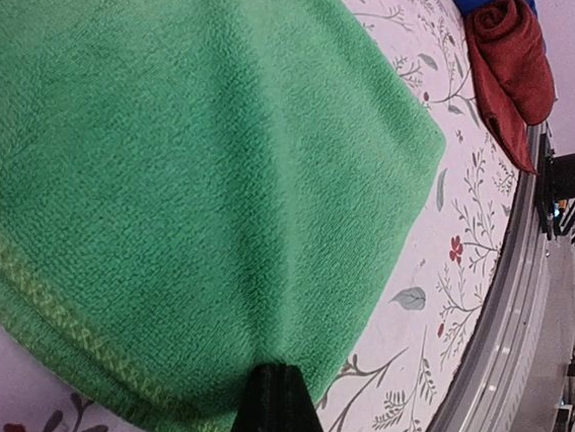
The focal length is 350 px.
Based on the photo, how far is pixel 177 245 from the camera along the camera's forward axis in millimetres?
77

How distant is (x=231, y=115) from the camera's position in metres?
0.09

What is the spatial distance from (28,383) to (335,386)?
0.10 metres

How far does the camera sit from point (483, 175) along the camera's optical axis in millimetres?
233

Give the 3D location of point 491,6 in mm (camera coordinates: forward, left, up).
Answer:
(252, -200, 200)

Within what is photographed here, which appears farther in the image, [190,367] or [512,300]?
[512,300]

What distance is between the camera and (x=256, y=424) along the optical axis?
65 millimetres

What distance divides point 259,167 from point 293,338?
48 mm

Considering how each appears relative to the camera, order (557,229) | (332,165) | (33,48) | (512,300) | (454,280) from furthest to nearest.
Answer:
(557,229) → (512,300) → (454,280) → (332,165) → (33,48)

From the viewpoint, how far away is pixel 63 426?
6.5 cm

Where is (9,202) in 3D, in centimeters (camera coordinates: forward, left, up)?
(5.4, 5.6, 0.2)

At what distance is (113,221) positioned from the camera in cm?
6.8

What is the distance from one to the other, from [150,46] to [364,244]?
8.7 centimetres

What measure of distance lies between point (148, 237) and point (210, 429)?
0.05 meters

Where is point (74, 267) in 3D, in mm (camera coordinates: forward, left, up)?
(62, 44, -11)

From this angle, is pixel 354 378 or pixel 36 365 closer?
pixel 36 365

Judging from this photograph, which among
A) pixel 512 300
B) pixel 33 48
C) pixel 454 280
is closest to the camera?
pixel 33 48

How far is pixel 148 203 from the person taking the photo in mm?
74

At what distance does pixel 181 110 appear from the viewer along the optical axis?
0.08m

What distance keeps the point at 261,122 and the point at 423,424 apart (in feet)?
0.57

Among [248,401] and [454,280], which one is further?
[454,280]

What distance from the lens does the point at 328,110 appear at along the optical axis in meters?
0.11
